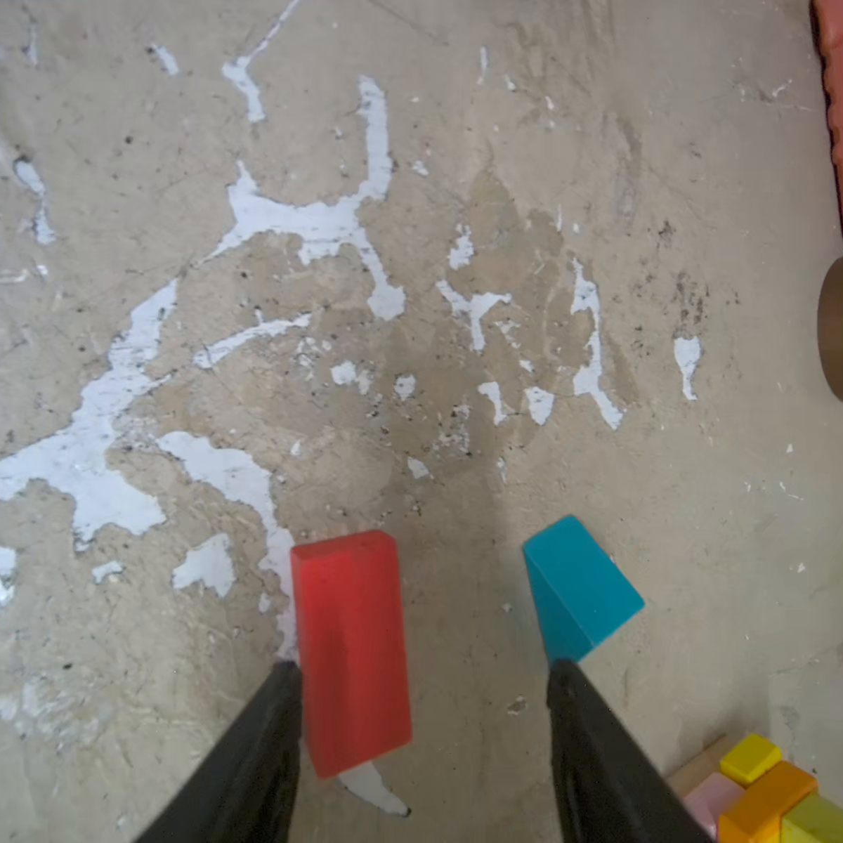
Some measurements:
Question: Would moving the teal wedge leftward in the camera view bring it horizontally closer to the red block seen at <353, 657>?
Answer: yes

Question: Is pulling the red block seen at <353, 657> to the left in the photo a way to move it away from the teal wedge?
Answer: yes

